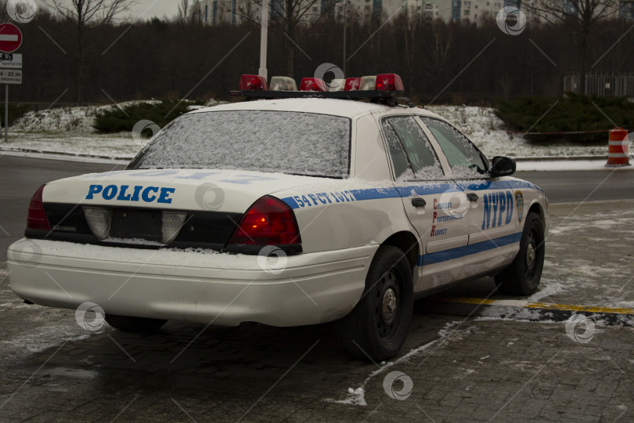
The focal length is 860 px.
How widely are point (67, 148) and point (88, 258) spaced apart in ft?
76.7

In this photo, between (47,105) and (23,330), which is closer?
(23,330)

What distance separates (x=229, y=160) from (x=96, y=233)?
35.3 inches

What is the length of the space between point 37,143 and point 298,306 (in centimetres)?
2611

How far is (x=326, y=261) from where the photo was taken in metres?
4.46

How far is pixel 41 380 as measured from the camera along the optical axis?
15.2 feet

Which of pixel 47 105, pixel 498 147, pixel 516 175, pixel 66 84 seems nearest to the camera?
pixel 516 175

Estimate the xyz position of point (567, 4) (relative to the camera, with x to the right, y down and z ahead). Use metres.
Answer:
(11.43, -9.46, 39.34)

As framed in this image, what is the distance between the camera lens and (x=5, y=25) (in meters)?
24.4

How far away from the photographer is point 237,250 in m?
4.29

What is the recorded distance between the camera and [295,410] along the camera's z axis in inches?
164

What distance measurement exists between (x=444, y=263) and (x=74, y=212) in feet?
8.09

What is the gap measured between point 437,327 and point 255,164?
1931 millimetres

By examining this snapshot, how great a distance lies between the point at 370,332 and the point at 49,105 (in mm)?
45626

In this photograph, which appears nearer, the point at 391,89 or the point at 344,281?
the point at 344,281

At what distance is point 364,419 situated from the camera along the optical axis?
4043mm

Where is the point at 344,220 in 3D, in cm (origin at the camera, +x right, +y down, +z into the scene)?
(15, 5, 464)

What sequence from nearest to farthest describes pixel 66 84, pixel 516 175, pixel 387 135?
pixel 387 135 → pixel 516 175 → pixel 66 84

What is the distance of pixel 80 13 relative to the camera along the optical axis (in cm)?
3797

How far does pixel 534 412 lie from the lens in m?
4.17

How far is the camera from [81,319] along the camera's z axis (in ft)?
20.1

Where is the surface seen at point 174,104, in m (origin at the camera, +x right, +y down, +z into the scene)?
(-5.49, -4.13, 33.25)

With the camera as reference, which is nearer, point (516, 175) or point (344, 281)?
point (344, 281)
